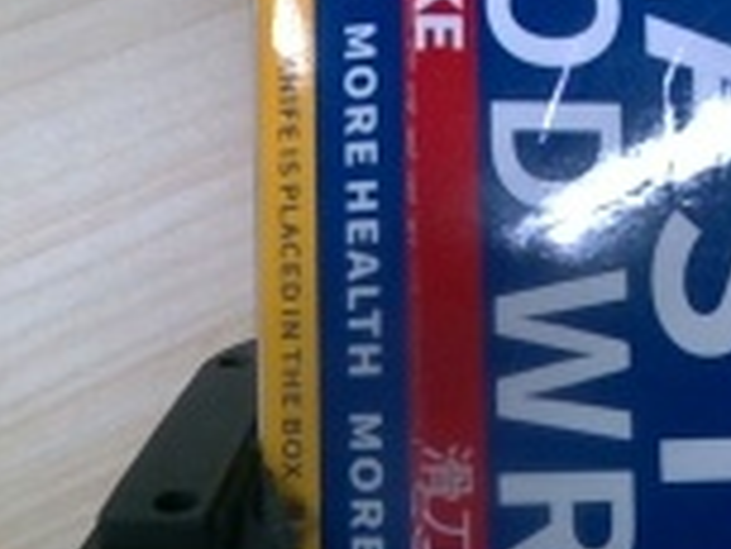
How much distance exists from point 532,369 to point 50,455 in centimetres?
14.3

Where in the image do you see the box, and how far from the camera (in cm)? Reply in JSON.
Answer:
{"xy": [652, 131], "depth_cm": 8.4}

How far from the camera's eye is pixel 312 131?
8.5 centimetres

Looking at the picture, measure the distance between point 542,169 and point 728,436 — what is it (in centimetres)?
2.6

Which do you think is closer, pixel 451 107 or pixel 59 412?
pixel 451 107

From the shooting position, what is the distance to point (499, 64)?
85 millimetres

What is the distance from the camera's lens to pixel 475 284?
8.3 cm

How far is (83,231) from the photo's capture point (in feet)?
0.666

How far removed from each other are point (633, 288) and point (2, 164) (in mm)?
150

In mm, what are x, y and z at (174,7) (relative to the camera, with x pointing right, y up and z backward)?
(-36, 51, -206)

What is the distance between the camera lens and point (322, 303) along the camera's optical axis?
8.3 cm

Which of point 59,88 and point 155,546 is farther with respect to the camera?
point 59,88

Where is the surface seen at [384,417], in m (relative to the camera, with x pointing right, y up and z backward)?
(0.002, -0.011, -0.082)

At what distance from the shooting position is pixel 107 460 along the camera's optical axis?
7.96 inches

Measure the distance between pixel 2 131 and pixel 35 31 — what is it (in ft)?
0.065

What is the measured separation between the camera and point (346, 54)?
0.086 metres

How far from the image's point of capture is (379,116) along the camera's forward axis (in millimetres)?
85
